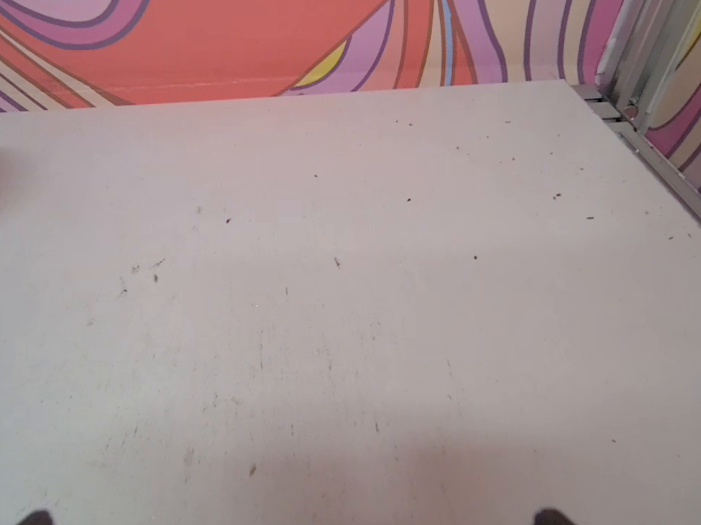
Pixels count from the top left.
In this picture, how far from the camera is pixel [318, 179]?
31.1 centimetres.

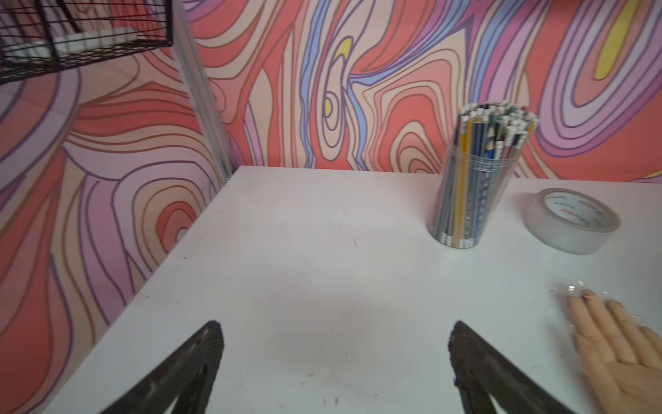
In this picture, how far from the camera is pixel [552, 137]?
46.3 centimetres.

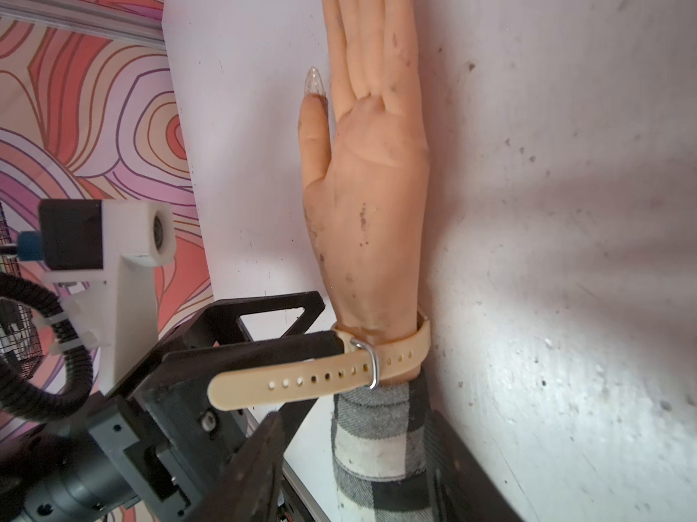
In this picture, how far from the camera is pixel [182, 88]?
54.7 centimetres.

